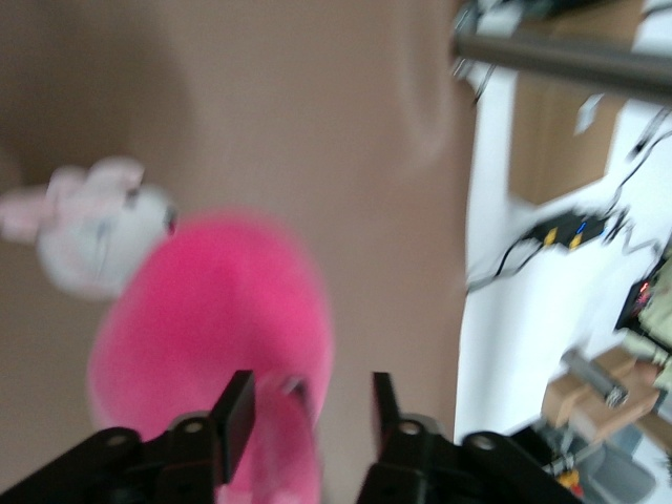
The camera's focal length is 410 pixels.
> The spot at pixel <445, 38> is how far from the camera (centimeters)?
around 51.6 cm
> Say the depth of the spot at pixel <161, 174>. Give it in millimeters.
around 469 mm
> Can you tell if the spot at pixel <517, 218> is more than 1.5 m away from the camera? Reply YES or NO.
NO
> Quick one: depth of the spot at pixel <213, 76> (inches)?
around 17.1 in
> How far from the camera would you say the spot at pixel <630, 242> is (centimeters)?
around 99.8 cm
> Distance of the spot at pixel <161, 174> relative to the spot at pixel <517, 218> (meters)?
around 0.635 m
